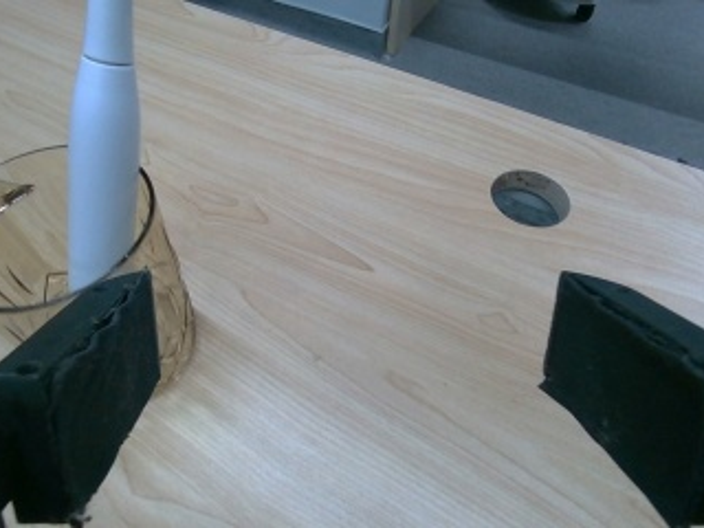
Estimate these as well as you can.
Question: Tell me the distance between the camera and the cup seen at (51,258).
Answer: 21.5 centimeters

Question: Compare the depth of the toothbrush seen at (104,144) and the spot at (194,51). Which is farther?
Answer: The spot at (194,51)

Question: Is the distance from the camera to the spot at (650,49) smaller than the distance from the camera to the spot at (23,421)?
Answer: Nope

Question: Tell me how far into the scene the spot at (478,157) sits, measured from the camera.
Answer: 33.9 centimeters

